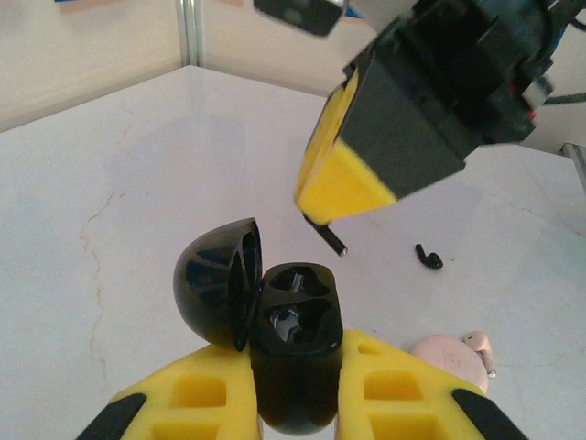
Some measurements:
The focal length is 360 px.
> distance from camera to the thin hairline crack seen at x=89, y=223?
0.337 m.
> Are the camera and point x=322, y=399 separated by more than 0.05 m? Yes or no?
Yes.
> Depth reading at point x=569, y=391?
0.245 m.
